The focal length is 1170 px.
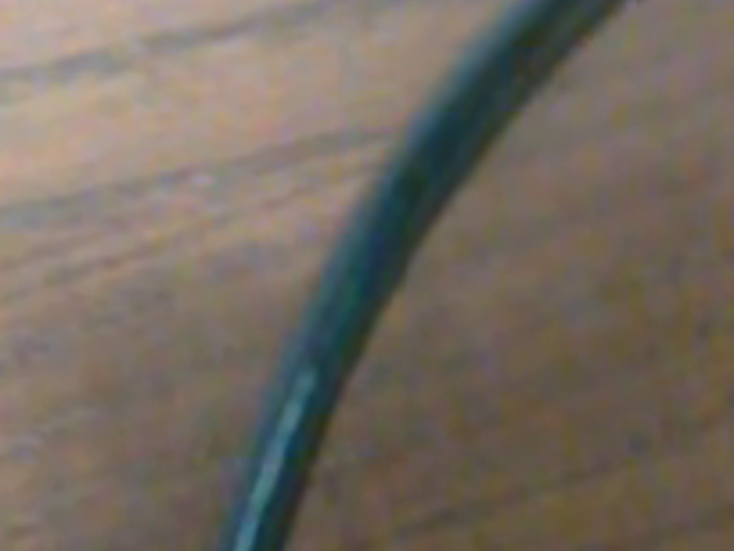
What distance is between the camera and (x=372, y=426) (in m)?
0.107

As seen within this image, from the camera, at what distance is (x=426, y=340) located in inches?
4.33

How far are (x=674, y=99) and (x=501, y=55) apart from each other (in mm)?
16

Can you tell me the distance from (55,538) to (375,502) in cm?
3.0

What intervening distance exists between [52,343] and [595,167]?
0.054m

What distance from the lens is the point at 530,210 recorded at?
114 millimetres

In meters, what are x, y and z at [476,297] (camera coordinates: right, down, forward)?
(0.010, 0.002, 0.111)

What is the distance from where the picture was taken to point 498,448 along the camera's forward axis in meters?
0.106

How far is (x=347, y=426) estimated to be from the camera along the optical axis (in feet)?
0.353

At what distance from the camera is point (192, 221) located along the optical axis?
115 millimetres

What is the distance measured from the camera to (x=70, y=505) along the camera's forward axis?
106 millimetres

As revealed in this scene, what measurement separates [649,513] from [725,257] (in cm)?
2.4

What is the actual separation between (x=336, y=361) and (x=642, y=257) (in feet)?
0.095

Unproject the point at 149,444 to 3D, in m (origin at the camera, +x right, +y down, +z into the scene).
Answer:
(-0.021, 0.016, 0.108)

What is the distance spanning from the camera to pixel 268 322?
0.366 ft

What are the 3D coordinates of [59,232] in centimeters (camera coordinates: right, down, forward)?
(-3.1, -0.4, 11.6)

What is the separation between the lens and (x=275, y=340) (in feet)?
0.363
